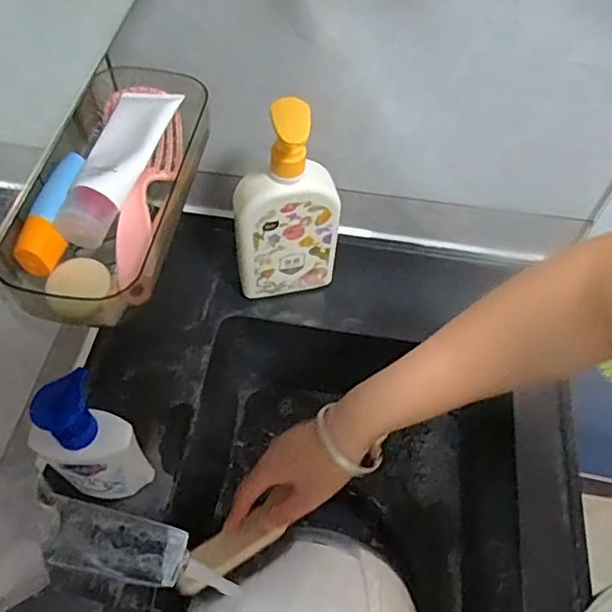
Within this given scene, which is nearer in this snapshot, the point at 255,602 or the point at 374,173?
the point at 255,602

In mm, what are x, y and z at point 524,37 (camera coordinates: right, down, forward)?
(183, -224, 486)

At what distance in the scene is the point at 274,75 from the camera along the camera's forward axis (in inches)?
21.16

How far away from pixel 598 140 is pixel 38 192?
0.510 metres

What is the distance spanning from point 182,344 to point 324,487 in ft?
0.799

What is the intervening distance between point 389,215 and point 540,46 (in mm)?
237

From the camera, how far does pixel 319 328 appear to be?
2.086 ft

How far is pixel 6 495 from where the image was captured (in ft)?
1.184

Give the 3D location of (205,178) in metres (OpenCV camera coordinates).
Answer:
(-0.115, -0.146, 0.663)

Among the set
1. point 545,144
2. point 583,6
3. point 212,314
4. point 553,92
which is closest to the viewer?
point 583,6

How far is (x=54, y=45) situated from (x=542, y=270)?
19.00 inches

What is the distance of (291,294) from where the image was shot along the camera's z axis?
2.117 ft

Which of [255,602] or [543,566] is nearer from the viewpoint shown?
[255,602]

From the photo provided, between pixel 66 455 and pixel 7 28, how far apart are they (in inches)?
15.71

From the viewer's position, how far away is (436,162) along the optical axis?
598mm

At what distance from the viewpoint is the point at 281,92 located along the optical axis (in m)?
0.549

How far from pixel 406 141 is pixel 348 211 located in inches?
4.81

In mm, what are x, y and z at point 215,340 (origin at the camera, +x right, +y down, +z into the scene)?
(-96, 36, 619)

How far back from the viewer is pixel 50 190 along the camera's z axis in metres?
0.465

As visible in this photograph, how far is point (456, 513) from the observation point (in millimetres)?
652

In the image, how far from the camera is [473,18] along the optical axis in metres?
0.477

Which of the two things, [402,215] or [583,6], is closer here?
[583,6]

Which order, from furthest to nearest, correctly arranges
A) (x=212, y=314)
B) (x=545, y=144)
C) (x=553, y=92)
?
(x=212, y=314), (x=545, y=144), (x=553, y=92)
